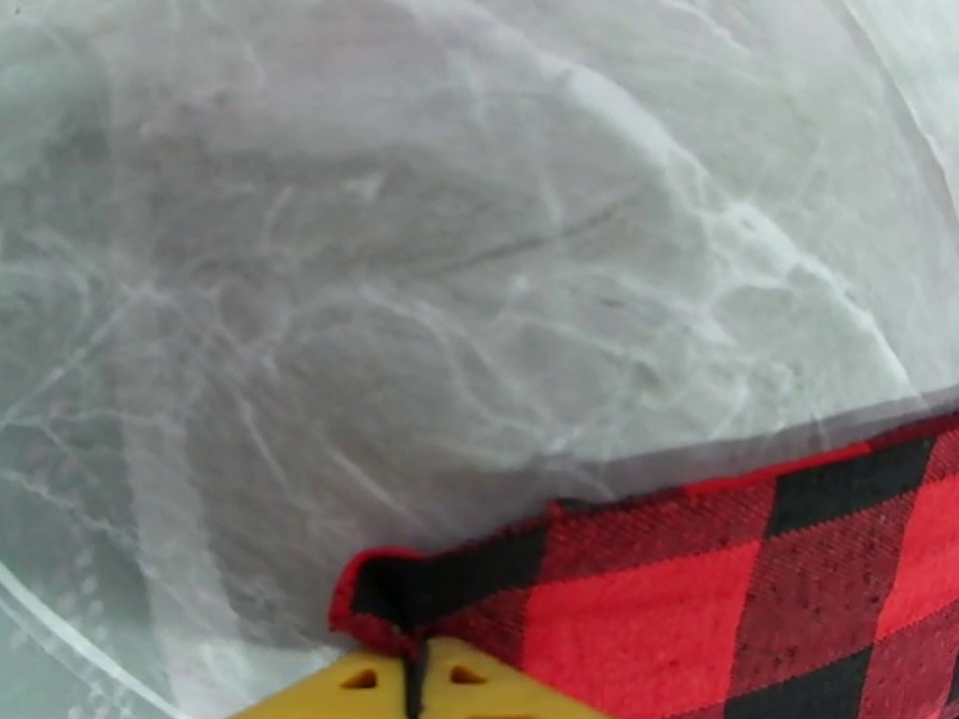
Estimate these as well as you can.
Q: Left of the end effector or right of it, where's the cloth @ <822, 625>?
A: Right
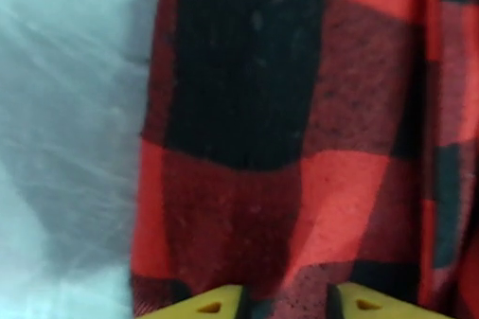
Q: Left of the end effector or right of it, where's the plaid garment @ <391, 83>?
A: Right
